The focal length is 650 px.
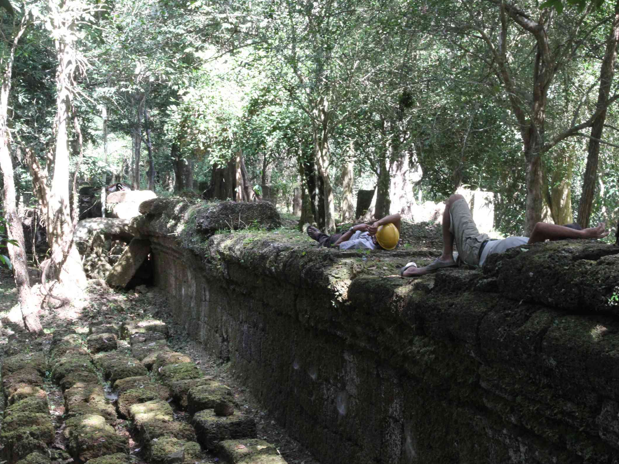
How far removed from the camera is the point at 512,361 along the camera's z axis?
2.87 m

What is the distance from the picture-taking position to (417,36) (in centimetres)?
849

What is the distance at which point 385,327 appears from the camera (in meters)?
4.04

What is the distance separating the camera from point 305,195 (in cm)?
1341

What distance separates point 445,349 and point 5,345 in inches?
288

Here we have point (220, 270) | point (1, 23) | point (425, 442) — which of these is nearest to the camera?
point (425, 442)

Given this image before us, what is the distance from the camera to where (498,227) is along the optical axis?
520 inches

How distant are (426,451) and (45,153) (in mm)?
12535

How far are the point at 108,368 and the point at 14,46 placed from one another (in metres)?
6.44

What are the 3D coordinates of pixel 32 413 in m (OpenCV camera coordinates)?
(-2.09, 1.37, 4.93)

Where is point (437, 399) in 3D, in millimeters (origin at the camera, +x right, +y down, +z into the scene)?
(706, 930, 3618)

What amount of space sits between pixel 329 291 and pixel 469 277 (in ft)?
4.64

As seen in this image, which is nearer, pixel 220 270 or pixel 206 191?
pixel 220 270

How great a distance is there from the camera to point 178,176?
23118 millimetres

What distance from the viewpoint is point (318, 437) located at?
5.07 metres

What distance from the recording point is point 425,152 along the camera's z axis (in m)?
11.0

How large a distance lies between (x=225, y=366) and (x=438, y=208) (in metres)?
8.36

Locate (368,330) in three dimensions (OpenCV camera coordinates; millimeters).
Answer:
(387, 647, 4297)

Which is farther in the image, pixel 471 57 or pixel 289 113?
pixel 289 113

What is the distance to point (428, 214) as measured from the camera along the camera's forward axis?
14.8 m

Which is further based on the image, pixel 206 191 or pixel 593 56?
pixel 206 191

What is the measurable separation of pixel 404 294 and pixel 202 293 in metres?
5.50

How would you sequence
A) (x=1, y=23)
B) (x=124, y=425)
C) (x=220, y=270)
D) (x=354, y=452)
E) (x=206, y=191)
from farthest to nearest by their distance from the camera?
(x=206, y=191)
(x=1, y=23)
(x=220, y=270)
(x=124, y=425)
(x=354, y=452)
